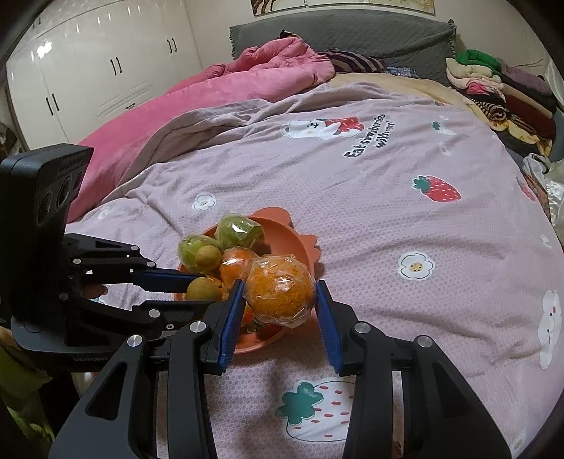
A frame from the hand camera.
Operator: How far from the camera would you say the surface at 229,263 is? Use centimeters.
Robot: 18.2 centimeters
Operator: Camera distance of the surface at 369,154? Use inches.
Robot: 12.0 inches
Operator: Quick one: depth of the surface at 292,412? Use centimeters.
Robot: 11.4 centimeters
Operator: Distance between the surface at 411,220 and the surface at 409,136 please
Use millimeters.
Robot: 254 millimeters
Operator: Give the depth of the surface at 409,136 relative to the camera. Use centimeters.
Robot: 34.2 centimeters
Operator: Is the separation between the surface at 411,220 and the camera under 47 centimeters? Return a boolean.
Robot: True
